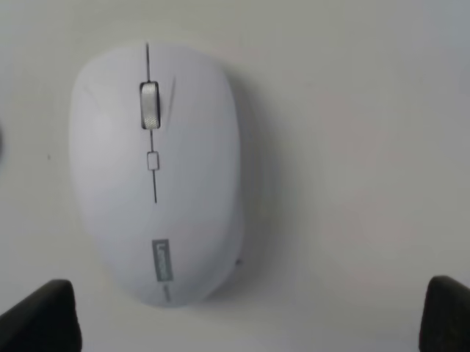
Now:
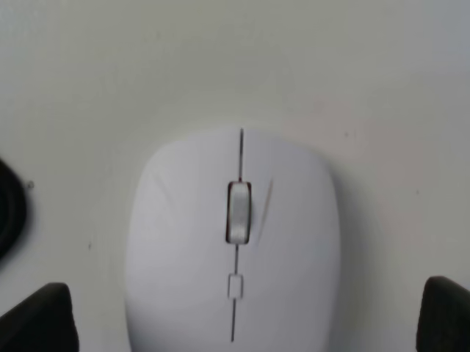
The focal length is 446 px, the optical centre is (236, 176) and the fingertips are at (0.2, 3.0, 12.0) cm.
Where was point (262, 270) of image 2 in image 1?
[173, 146]
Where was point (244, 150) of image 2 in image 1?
[150, 59]
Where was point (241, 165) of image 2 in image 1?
[148, 70]
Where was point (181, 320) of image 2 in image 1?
[115, 192]
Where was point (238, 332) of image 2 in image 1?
[159, 196]
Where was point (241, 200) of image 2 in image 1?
[150, 95]
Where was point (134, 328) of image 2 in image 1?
[83, 205]
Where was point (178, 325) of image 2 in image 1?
[114, 196]
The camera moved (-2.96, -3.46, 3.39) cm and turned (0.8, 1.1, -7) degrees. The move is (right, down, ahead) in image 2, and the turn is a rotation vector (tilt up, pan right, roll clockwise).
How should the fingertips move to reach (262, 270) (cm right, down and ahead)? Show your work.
Match in image 1: (173, 146)
Lens distortion: small
Without the rotation = (173, 146) rotated by (-0.8, -1.1, 7) degrees = (168, 144)
Shift in y = 144 - 270 = -126 px
Pixels from centre = 144 - 176 = -32 px
Depth = (focal length · move down - pixels from centre · move ahead) / shift = (446 · (-3.46) - (-32) · 3.39) / (-126) = (-1543.16 - (-108.48)) / (-126) = -1434.68 / (-126) = 11.4 cm
Right of the camera = (x - centre x) · depth / focal length = (262 - 236) · 11.4 / 446 = 0.7 cm
Down from the camera = (y - centre y) · depth / focal length = (270 - 176) · 11.4 / 446 = 2.4 cm
Offset = (right, down, depth) - fingertips = (0.7, 2.4, 11.4) - (0.2, 3.0, 12.0) = (0.5, -0.6, -0.6) cm
Between the fingers? yes
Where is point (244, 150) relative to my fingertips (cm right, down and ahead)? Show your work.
Match in image 1: (150, 59)
Lens distortion: small
Without the rotation = (150, 59) rotated by (-0.8, -1.1, 7) degrees = (156, 55)
Shift in y = 55 - 150 = -95 px
Pixels from centre = 55 - 176 = -121 px
Depth = (focal length · move down - pixels from centre · move ahead) / shift = (446 · (-3.46) - (-121) · 3.39) / (-95) = (-1543.16 - (-410.19)) / (-95) = -1132.97 / (-95) = 11.9 cm
Right of the camera = (x - centre x) · depth / focal length = (244 - 236) · 11.9 / 446 = 0.2 cm
Down from the camera = (y - centre y) · depth / focal length = (150 - 176) · 11.9 / 446 = -0.7 cm
Offset = (right, down, depth) - fingertips = (0.2, -0.7, 11.9) - (0.2, 3.0, 12.0) = (0.0, -3.7, -0.1) cm
Between the fingers? no
